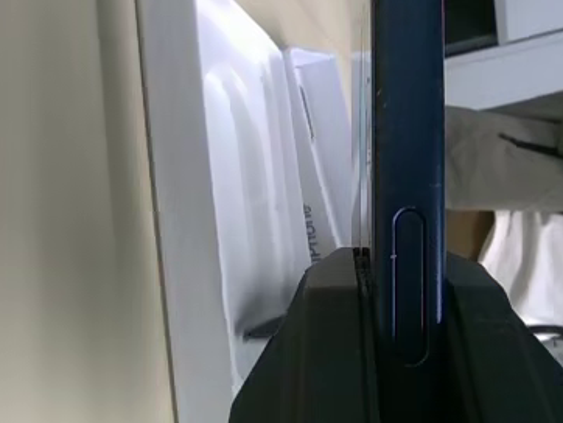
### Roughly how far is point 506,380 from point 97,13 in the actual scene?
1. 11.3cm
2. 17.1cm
2

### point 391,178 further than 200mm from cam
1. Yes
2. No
2

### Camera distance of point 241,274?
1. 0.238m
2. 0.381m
1

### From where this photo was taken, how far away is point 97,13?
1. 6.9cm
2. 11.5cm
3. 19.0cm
3

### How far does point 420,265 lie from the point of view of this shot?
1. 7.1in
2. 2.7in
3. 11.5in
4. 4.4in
2

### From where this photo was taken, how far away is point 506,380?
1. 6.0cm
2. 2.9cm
1

